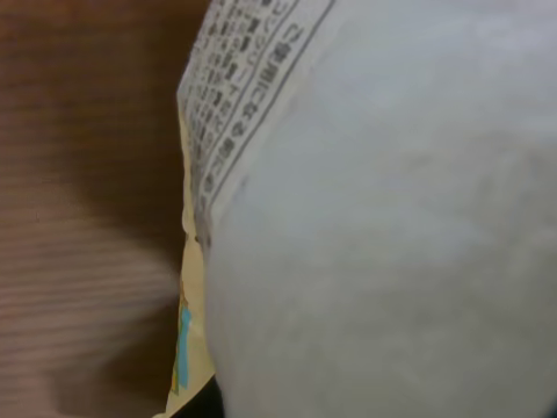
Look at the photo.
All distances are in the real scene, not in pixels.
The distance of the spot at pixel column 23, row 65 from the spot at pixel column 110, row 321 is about 7.3 cm.
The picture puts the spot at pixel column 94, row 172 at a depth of 10.5 cm.
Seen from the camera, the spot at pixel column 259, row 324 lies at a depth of 6.7 cm.
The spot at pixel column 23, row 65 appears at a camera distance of 9.7 cm.
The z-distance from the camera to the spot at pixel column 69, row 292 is 11.6 cm.
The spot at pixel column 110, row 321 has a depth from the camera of 11.9 cm.
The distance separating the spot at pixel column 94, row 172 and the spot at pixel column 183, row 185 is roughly 2.3 cm.
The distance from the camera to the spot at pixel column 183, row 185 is 10.6 cm.
